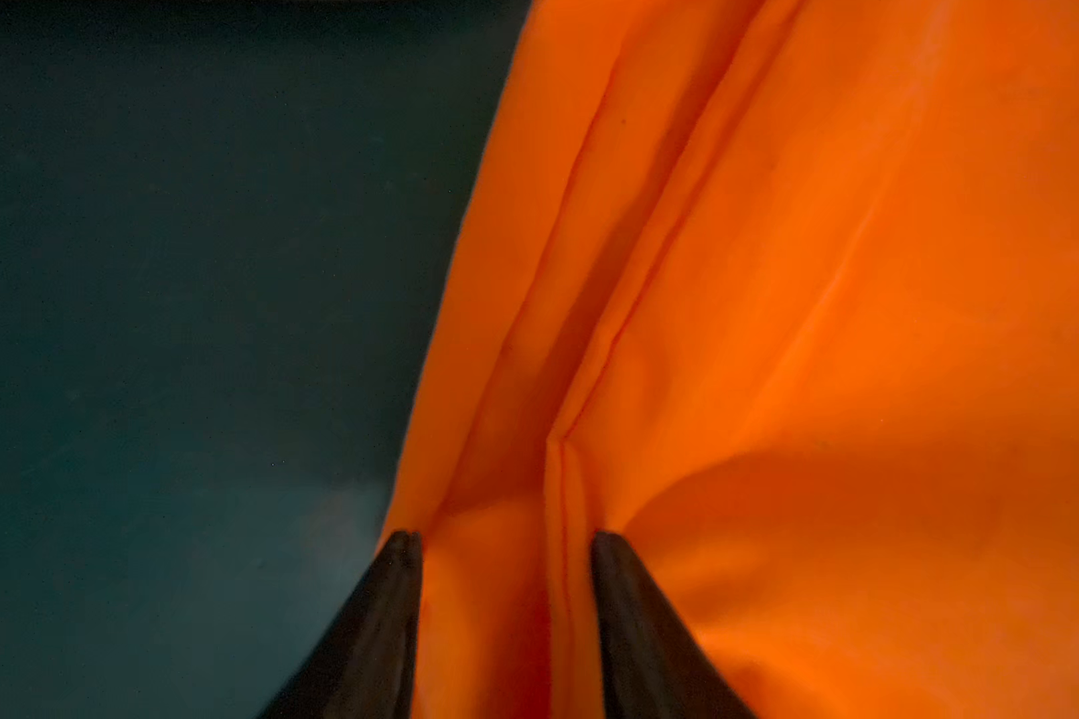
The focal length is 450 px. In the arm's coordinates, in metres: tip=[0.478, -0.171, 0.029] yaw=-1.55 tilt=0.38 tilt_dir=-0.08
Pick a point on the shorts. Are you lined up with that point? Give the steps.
Shorts: at (846, 264)
Going straight down, the gripper lands at: (507, 521)
Offset right in the image ≈ 0.071 m
Offset up in the image ≈ 0.058 m
Image right, in the arm's axes = (cos(yaw), sin(yaw)) = (cos(-1.55), sin(-1.55)) = (0.021, -1.000)
Image up, in the arm's axes = (-sin(yaw), cos(yaw)) = (1.000, 0.021)
Move = offset right × image right + offset up × image up = 0.071 × (0.021, -1.000) + 0.058 × (1.000, 0.021) = (0.059, -0.070) m
Target = tip + move = (0.478, -0.171) + (0.059, -0.070) = (0.537, -0.241) m
Distance to move = √(0.059² + (-0.070)²) = 0.092 m
Lined up (within 0.02 m)? 0.092 ≥ 0.02, so no
